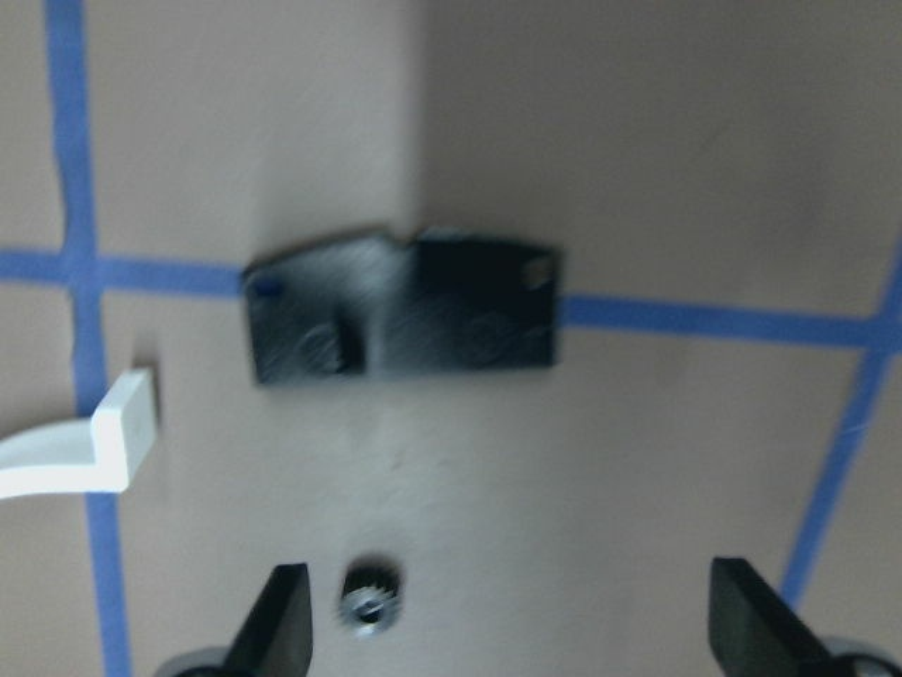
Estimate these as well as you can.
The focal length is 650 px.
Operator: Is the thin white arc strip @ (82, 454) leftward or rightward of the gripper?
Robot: left
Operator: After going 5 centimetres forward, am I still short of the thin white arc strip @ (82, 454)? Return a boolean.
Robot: false
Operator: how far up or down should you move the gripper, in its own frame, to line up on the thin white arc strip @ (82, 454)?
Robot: up: 2.2 centimetres
